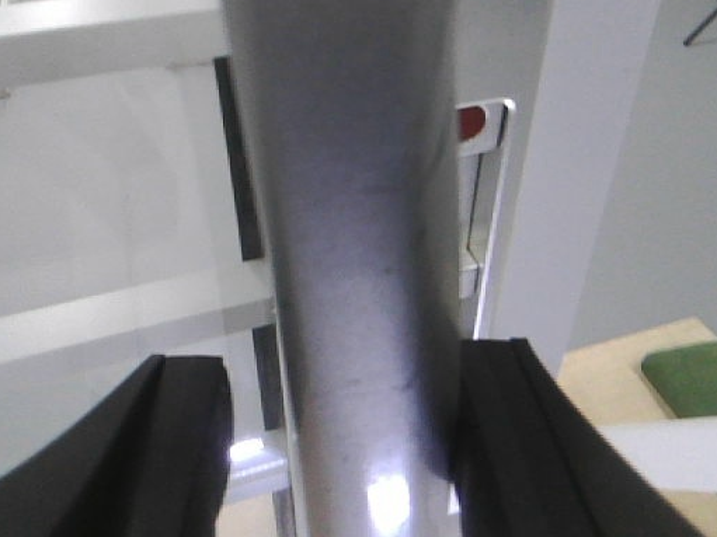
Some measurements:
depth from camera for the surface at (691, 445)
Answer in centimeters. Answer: Its depth is about 89.9cm.
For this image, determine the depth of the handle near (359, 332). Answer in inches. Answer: 3.6in.
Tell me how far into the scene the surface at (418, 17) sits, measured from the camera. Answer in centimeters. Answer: It's about 6.6cm away.
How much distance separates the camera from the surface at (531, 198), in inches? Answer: The surface at (531, 198) sits about 10.0in away.
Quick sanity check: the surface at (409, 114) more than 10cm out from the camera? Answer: no
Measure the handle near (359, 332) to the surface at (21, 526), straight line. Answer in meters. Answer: About 0.043m.
